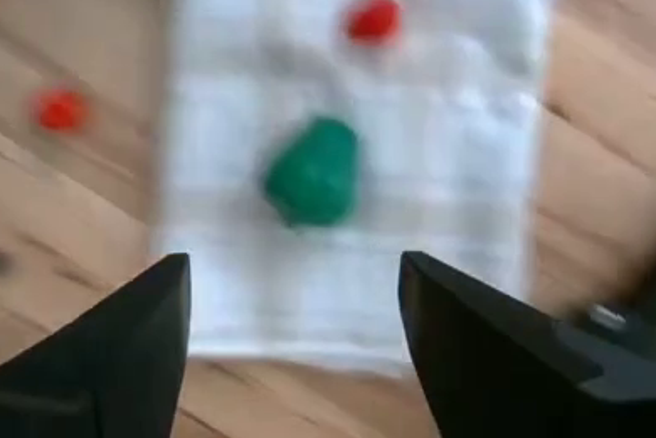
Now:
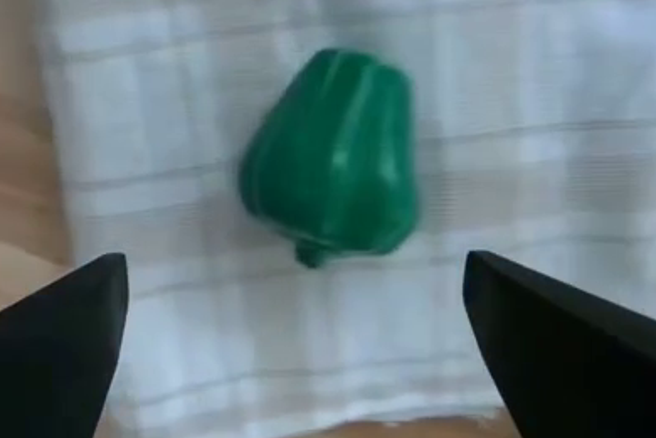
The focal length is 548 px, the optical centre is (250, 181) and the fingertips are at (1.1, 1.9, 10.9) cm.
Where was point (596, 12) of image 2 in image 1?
[476, 120]
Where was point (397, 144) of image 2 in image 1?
[353, 175]
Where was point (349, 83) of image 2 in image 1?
[332, 137]
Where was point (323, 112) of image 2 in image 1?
[316, 151]
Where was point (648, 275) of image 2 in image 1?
[503, 283]
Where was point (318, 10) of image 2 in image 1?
[321, 97]
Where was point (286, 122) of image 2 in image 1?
[292, 152]
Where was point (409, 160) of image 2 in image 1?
[354, 180]
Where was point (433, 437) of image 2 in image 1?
[355, 387]
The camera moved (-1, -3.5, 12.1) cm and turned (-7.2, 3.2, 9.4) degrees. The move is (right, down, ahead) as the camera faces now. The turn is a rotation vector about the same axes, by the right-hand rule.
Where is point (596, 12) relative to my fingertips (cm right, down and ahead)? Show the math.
Match in image 1: (476, 120)
Lens distortion: small
With the camera's turn undone = (476, 120) rotated by (7.2, -3.2, -9.4) degrees = (428, 17)
Disparity in x = 428 - 596 = -168 px
Pixels from centre = 428 - 250 = 178 px
Depth = (focal length * move right - pixels from centre * move ahead) / disparity = (548 * (-1) - 178 * 12.1) / (-168) = (-548 - 2153.8) / (-168) = -2701.8 / (-168) = 16.1 cm
Right of the camera = (x - centre x) * depth / focal length = (596 - 250) * 16.1 / 548 = 10.2 cm
Down from the camera = (y - centre y) * depth / focal length = (12 - 181) * 16.1 / 548 = -5.0 cm
Offset = (right, down, depth) - fingertips = (10.2, -5.0, 16.1) - (1.1, 1.9, 10.9) = (9.1, -6.9, 5.2) cm
Between the fingers? no
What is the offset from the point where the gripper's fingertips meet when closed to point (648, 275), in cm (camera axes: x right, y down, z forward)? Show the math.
Match in image 1: (503, 283)
Lens distortion: small
With the camera's turn undone = (503, 283) rotated by (7.2, -3.2, -9.4) degrees = (472, 173)
Disparity in x = 472 - 648 = -176 px
Pixels from centre = 472 - 250 = 222 px
Depth = (focal length * move right - pixels from centre * move ahead) / disparity = (548 * (-1) - 222 * 12.1) / (-176) = (-548 - 2686.2) / (-176) = -3234.2 / (-176) = 18.4 cm
Right of the camera = (x - centre x) * depth / focal length = (648 - 250) * 18.4 / 548 = 13.4 cm
Down from the camera = (y - centre y) * depth / focal length = (275 - 181) * 18.4 / 548 = 3.2 cm
Offset = (right, down, depth) - fingertips = (13.4, 3.2, 18.4) - (1.1, 1.9, 10.9) = (12.3, 1.3, 7.5) cm
Between the fingers? no
